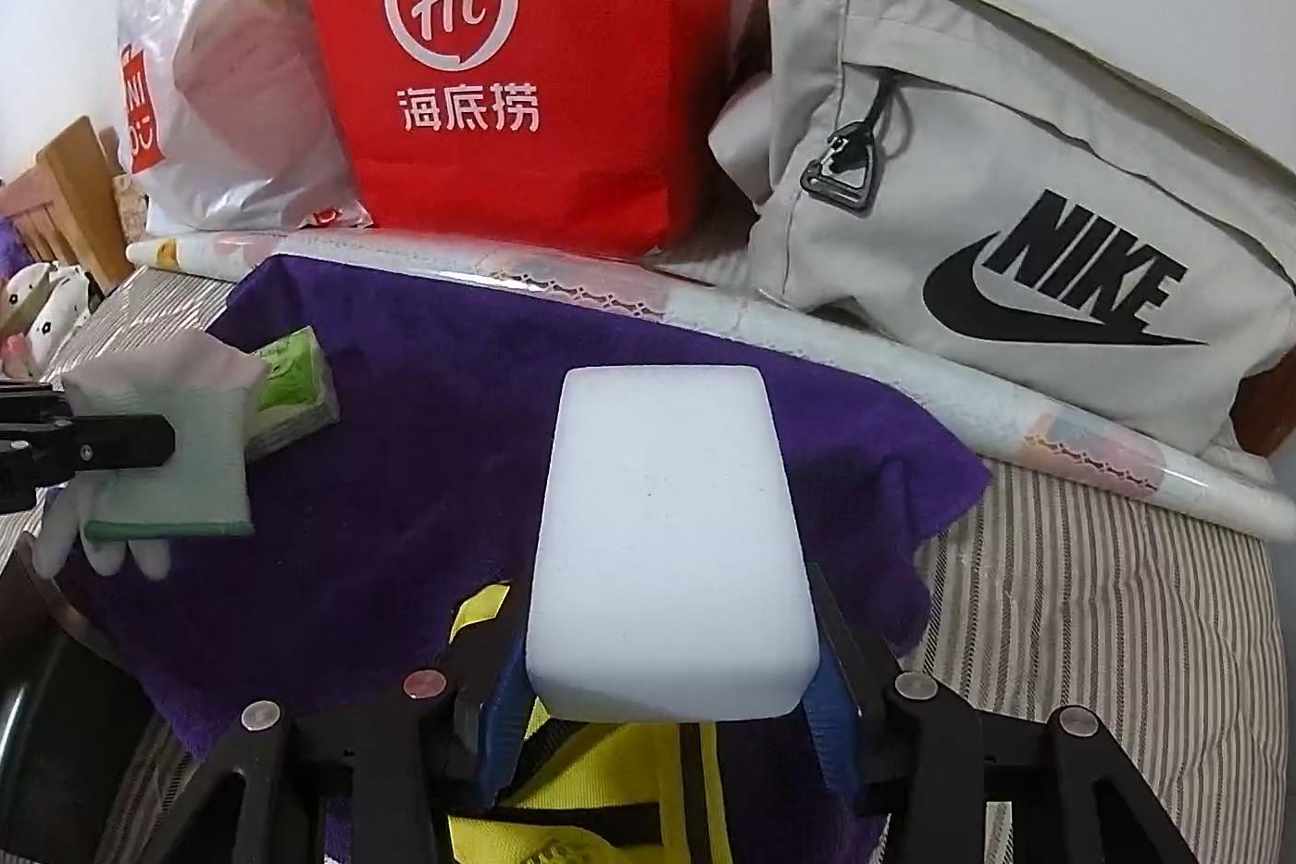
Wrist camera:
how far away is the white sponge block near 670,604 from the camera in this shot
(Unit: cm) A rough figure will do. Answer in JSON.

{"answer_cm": 9}

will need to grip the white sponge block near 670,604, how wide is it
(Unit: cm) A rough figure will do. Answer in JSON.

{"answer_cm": 5}

